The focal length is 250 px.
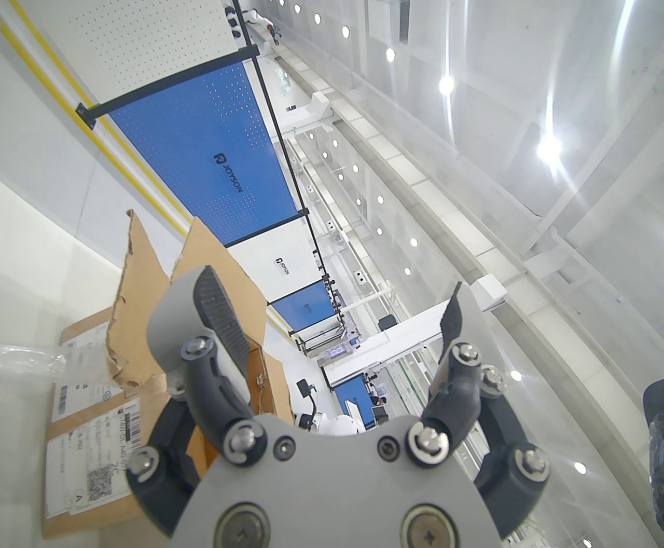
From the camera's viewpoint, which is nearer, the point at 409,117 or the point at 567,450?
the point at 567,450

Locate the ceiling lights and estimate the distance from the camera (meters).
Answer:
[549,150], 5.270 meters

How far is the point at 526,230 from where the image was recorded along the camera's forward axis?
6830mm

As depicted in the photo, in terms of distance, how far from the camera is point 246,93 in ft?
5.654

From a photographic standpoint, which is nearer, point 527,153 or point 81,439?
point 81,439

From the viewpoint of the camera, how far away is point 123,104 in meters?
1.521

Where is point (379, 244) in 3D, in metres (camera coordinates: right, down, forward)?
(1.801, -1.308, 10.816)

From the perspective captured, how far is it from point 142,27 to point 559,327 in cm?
916.9

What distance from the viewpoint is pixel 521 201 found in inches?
259.37

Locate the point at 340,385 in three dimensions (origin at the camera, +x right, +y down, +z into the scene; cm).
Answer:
(7.1, 325.3, 716.8)

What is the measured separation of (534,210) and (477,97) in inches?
131.99

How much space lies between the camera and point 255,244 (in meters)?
2.861

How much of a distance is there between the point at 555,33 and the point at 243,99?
6.114m

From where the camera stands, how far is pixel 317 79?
36.830 feet

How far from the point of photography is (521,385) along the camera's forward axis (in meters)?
7.018

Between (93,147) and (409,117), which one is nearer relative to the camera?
(93,147)

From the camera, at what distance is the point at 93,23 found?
3.842 ft

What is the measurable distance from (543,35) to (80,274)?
290.63 inches
